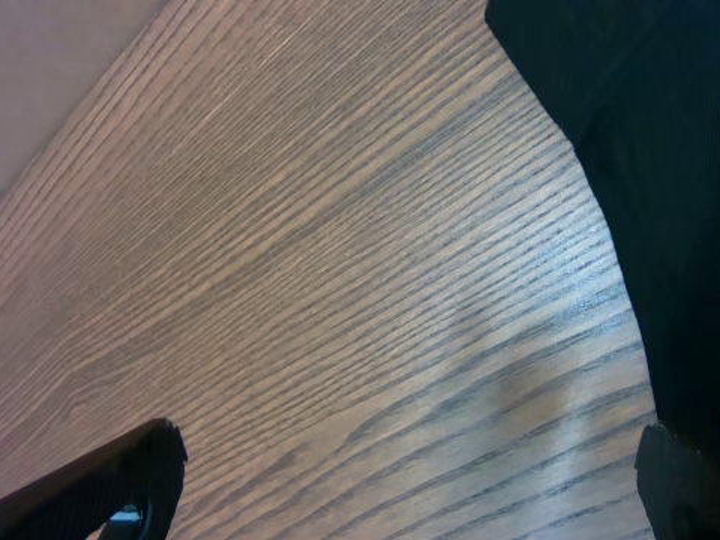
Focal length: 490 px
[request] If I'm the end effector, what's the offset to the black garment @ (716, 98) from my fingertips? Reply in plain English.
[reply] The TCP reaches the black garment after a tool-frame translation of 0.093m right, 0.057m up and 0.085m forward.
